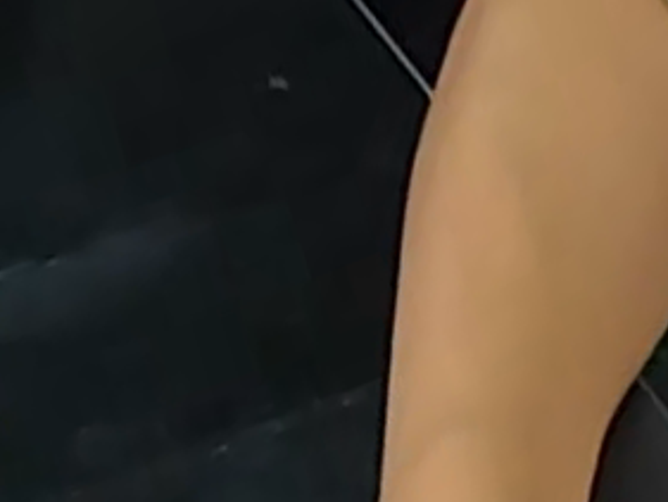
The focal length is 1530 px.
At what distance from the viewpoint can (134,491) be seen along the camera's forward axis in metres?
0.329

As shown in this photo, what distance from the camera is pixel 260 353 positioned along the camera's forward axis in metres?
0.352

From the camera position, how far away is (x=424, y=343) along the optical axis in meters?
0.301

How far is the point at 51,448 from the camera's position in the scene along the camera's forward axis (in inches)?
13.14

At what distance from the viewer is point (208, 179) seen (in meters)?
0.395

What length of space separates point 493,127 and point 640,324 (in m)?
0.054

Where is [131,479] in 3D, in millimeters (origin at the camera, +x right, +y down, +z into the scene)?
(-44, 50, 331)

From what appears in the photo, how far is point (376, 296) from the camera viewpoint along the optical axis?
359 millimetres

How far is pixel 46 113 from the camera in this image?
44.2cm

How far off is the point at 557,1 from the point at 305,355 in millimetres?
100

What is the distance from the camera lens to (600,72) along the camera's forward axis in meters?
0.349

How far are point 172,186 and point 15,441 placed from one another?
3.47 inches

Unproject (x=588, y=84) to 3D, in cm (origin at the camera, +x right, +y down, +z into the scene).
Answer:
(5.7, -3.7, 34.6)

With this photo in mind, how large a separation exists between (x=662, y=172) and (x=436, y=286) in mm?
66

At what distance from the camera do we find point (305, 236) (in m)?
0.373

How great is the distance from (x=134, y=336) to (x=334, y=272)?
0.049 m

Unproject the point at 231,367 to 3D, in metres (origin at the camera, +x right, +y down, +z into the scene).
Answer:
(-0.023, 0.027, 0.350)
